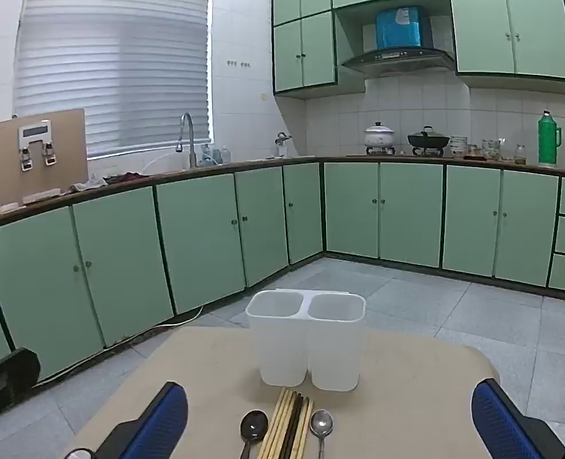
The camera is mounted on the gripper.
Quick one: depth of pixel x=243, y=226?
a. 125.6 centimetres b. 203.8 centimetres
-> b
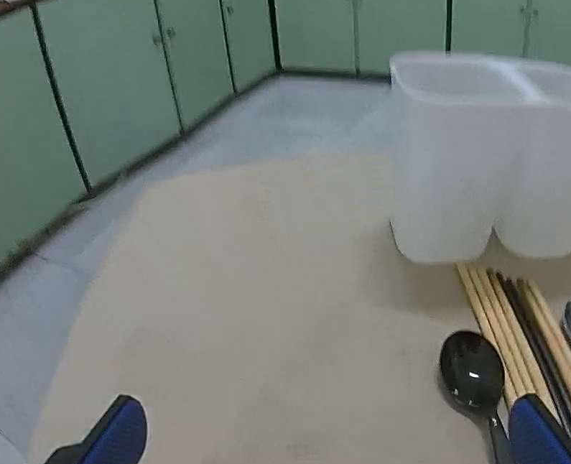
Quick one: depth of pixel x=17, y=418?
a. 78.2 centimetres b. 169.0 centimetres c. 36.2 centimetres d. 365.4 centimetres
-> a
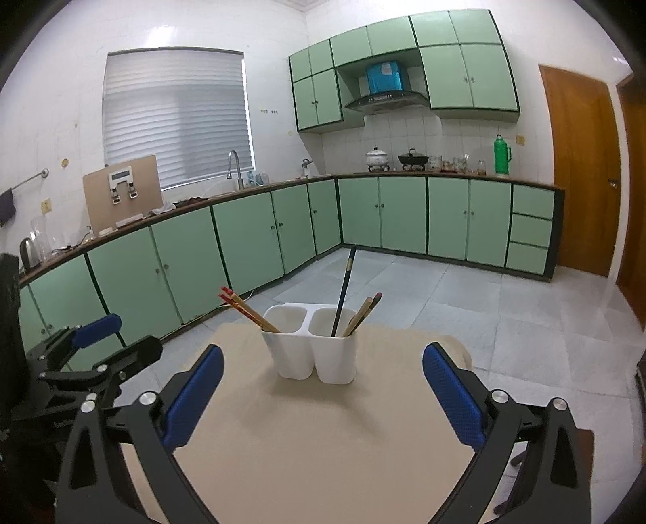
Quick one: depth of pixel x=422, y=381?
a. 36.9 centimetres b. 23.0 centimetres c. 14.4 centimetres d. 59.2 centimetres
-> a
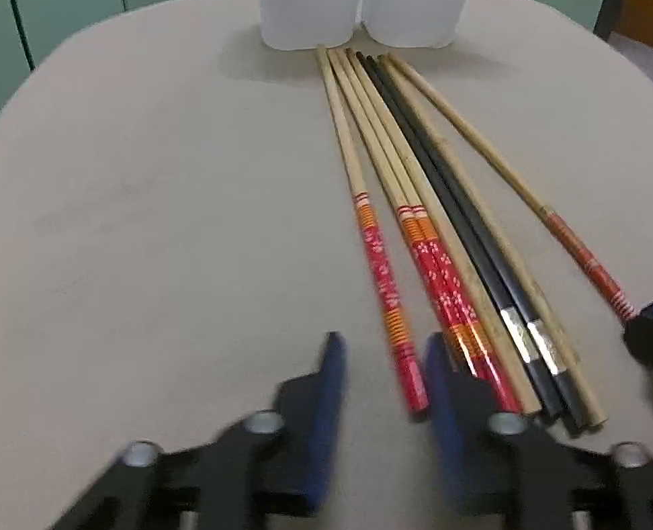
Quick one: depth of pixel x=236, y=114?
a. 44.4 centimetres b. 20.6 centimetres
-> b
